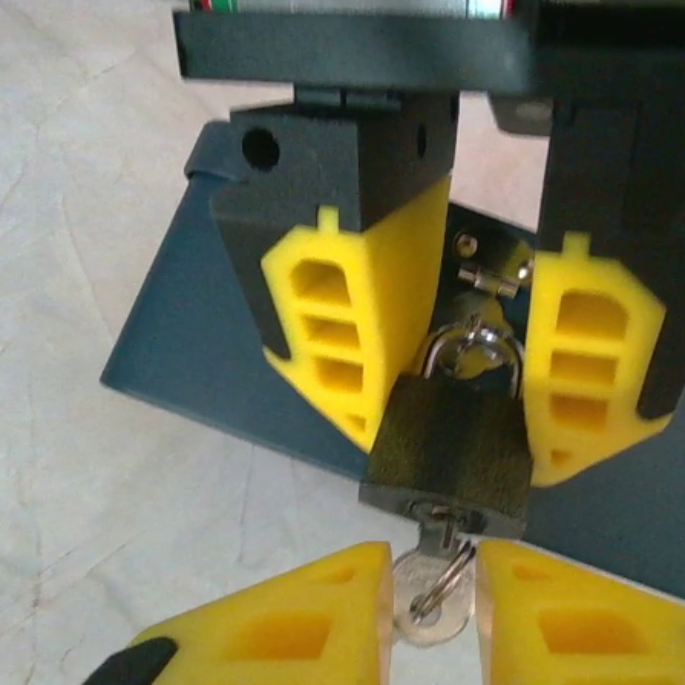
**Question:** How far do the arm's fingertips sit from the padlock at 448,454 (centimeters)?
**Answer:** 2.6 cm

